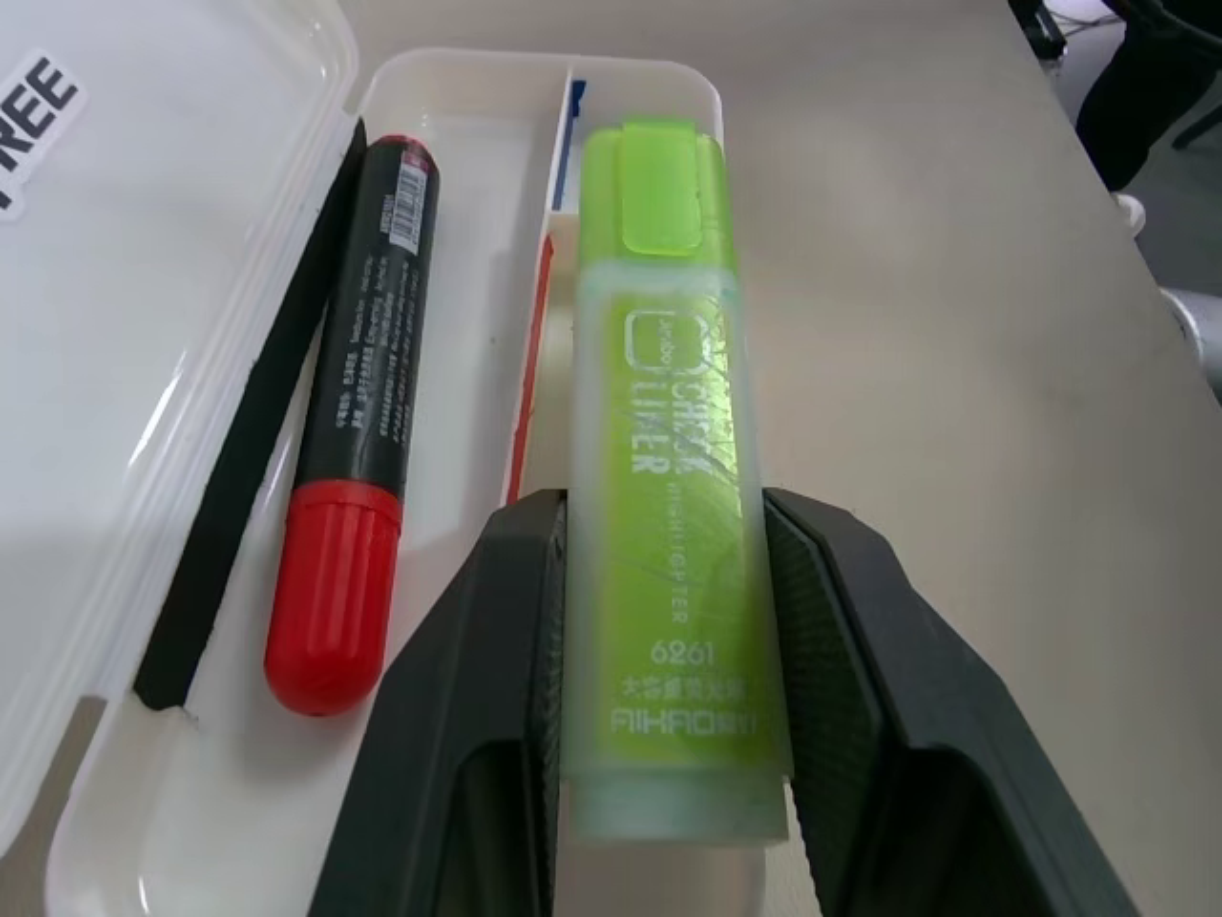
Prompt: How broad is the green marker at (673, 478)?
Response: roughly 0.02 m

Prompt: I'd like the distance from the camera to the green marker at (673, 478).
Response: roughly 0.09 m

Prompt: Tell me how far into the scene the red marker at (354, 518) sits, measured from the camera.
Response: roughly 0.12 m

